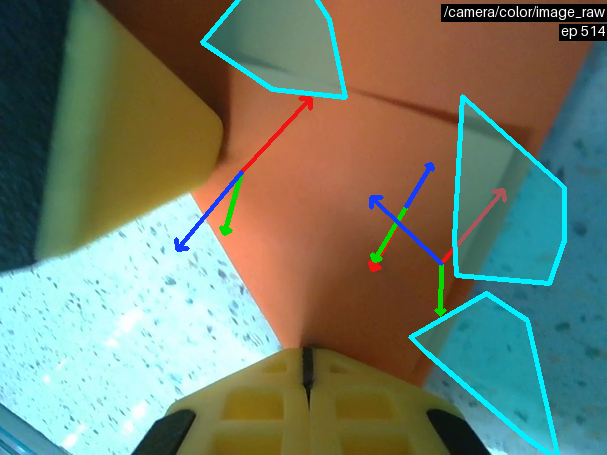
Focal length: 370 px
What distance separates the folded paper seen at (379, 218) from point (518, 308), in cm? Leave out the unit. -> 3.0
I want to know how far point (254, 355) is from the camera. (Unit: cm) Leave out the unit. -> 10.3
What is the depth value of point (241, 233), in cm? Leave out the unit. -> 8.8
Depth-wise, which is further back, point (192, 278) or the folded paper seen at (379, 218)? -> point (192, 278)
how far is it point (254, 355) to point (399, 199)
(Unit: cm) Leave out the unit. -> 6.2
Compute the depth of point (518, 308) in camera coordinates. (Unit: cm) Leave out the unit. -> 6.8
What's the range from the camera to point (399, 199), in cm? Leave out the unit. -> 6.9
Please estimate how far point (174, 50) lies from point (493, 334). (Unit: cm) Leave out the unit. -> 8.9
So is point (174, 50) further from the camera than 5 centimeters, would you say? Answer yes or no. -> Yes.
